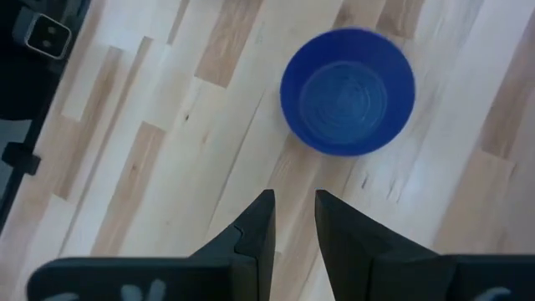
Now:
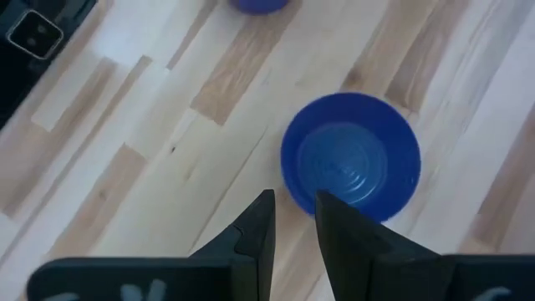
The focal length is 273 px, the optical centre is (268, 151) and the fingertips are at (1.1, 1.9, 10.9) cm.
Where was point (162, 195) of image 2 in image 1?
[185, 160]
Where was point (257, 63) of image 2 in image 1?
[250, 21]
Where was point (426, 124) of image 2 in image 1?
[423, 46]
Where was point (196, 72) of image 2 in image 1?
[194, 42]
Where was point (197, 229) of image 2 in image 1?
[218, 190]
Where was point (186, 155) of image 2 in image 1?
[200, 121]
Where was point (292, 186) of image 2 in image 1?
[299, 131]
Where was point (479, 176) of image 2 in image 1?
[483, 86]
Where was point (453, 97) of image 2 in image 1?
[448, 15]
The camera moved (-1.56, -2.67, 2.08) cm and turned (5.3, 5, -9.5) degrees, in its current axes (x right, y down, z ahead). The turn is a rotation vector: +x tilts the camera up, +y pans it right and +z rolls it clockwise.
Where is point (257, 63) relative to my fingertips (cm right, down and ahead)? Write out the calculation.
In image 1: (250, 21)
Lens distortion: small, but the point shifts too little to triangulate reliably
Depth by eye ≈ 30.7 cm
Right of the camera = (x − centre x) × depth / focal length = (257 − 268) × 30.7 / 273 = -1.2 cm
Down from the camera = (y − centre y) × depth / focal length = (63 − 151) × 30.7 / 273 = -9.9 cm
From the fingertips = (right, down, depth) − fingertips = (-1.2, -9.9, 30.7) − (1.1, 1.9, 10.9) = (-2.3, -11.8, 19.8) cm
Between the fingers? no
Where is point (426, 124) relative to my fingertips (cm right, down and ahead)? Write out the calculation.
In image 1: (423, 46)
Lens distortion: small
Corrected for the turn = (423, 46) rotated by (-5.3, -5, 9.5) degrees = (401, 101)
Parallax in x = 401 − 426 = -25 px
Pixels from centre = 401 − 268 = 133 px
Depth = (focal length × move right − pixels from centre × move ahead) / parallax = (273 × (-1.56) − 133 × 2.08) / (-25) = (-425.88 − 276.64) / (-25) = -702.52 / (-25) = 28.1 cm
Right of the camera ≈ 16.5 cm
Down from the camera ≈ -2.9 cm
From the fingertips = (right, down, depth) − fingertips = (16.5, -2.9, 28.1) − (1.1, 1.9, 10.9) = (15.4, -4.8, 17.2) cm
Between the fingers? no
